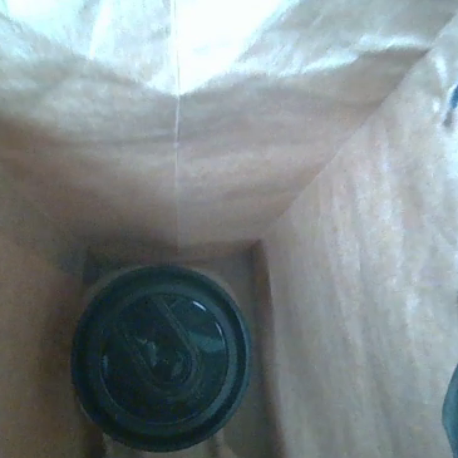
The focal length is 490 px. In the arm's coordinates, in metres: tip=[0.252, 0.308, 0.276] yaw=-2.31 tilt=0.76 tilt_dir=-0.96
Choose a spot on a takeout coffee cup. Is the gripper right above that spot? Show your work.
Takeout coffee cup: pixel (162, 356)
Spot straight below the gripper: (157, 374)
Error right in the image ≈ 0.003 m
Error up in the image ≈ 0.008 m
Image right, in the arm's axes = (cos(yaw), sin(yaw)) = (cos(-2.31), sin(-2.31)) = (-0.674, -0.739)
Image up, in the arm's axes = (-sin(yaw), cos(yaw)) = (0.739, -0.674)
Move = error right × image right + error up × image up = 0.003 × (-0.674, -0.739) + 0.008 × (0.739, -0.674) = (0.004, -0.008) m
New position = tip + move = (0.252, 0.308) + (0.004, -0.008) = (0.256, 0.300) m
Distance to move = √(0.004² + (-0.008)²) = 0.009 m
Lined up (within 0.02 m)? 0.009 < 0.02, so yes
